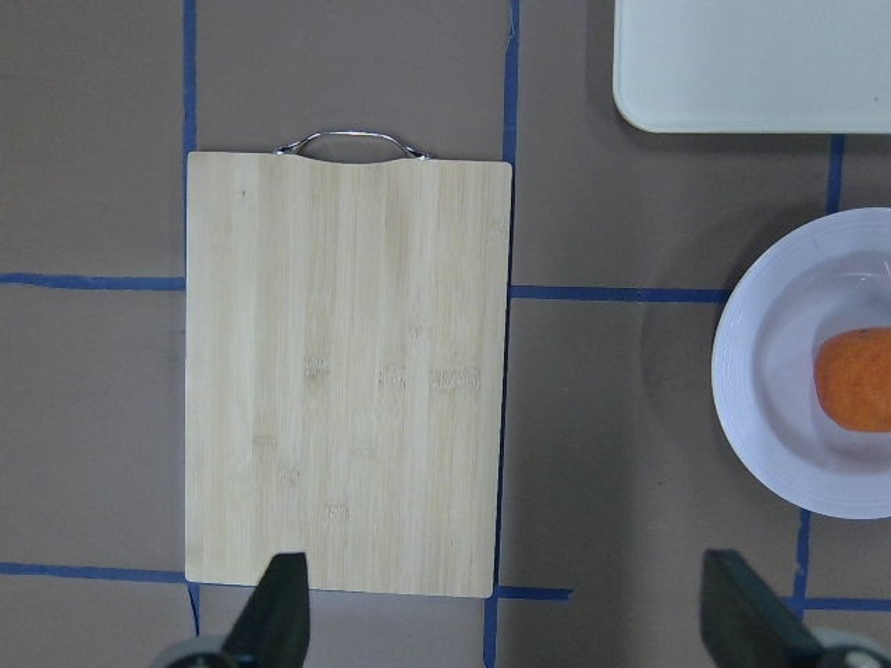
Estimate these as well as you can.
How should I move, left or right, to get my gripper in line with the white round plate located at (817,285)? right
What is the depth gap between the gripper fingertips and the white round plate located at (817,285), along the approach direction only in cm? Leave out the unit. 31.7
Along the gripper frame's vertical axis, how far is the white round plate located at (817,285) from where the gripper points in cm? up by 5.9
